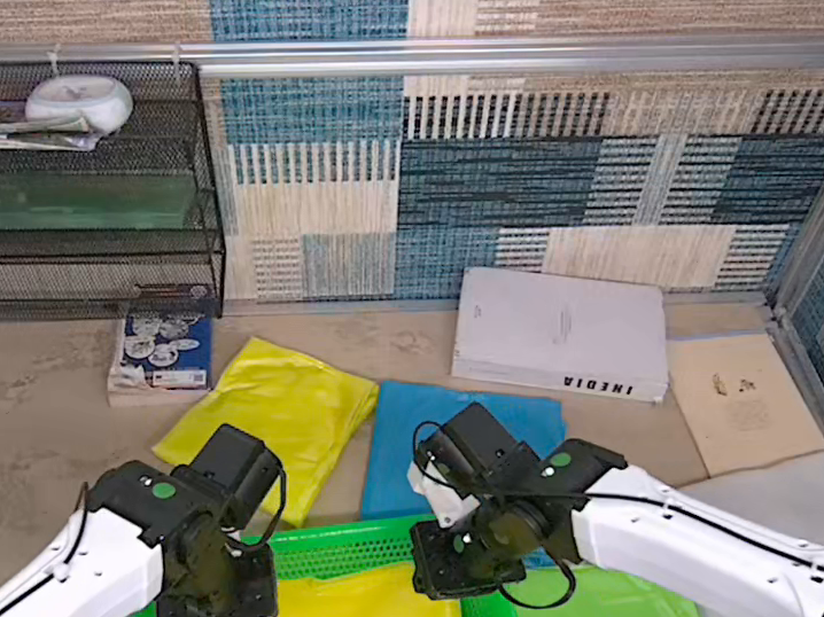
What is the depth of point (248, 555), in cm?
74.7
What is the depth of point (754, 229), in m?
1.190
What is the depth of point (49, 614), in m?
0.496
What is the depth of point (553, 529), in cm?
62.2
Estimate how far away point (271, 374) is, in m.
1.120
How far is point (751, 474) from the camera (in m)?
1.031
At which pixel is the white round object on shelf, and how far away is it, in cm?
(105, 103), 89.7 cm
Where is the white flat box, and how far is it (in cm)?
(591, 337), 114.7 cm
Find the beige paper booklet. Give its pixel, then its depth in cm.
(741, 403), 111.9 cm
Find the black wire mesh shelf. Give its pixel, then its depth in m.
(130, 219), 0.956 m
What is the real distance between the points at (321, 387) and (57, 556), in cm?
60.4
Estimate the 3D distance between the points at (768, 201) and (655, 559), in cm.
77.8
